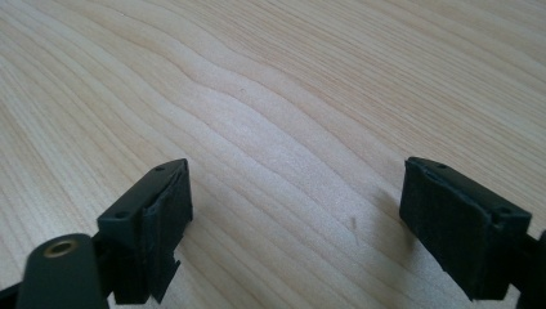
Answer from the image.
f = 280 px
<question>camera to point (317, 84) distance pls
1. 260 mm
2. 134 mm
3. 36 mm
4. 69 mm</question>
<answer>2. 134 mm</answer>
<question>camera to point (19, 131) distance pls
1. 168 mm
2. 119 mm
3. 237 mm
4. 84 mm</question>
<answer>2. 119 mm</answer>
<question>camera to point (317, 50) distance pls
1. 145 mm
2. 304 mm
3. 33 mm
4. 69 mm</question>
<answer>1. 145 mm</answer>
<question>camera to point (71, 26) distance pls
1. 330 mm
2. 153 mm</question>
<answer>2. 153 mm</answer>
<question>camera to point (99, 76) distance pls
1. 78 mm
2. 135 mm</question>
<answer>2. 135 mm</answer>
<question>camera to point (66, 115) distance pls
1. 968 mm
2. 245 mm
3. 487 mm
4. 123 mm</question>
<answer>4. 123 mm</answer>
